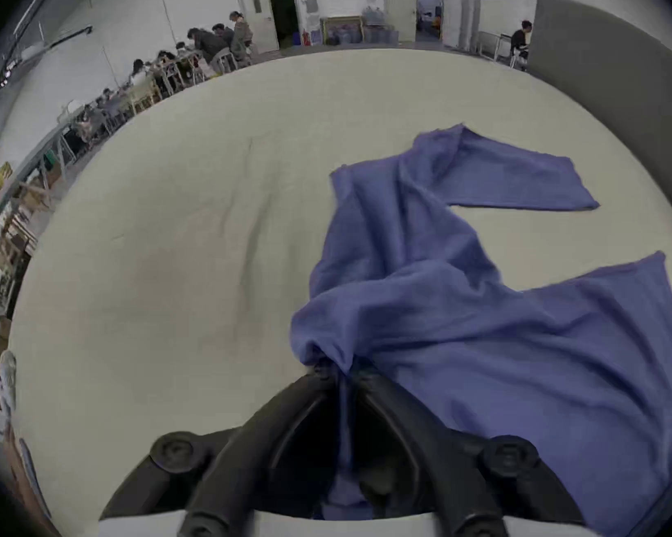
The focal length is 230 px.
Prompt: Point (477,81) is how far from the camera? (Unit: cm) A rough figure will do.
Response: Approx. 40 centimetres.

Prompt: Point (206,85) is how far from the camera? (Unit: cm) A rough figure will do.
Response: Approx. 59 centimetres.

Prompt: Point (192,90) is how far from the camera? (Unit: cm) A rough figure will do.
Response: Approx. 59 centimetres.

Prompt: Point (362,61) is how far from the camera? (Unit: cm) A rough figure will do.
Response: Approx. 49 centimetres.

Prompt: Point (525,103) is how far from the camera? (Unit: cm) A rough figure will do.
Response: Approx. 35 centimetres.

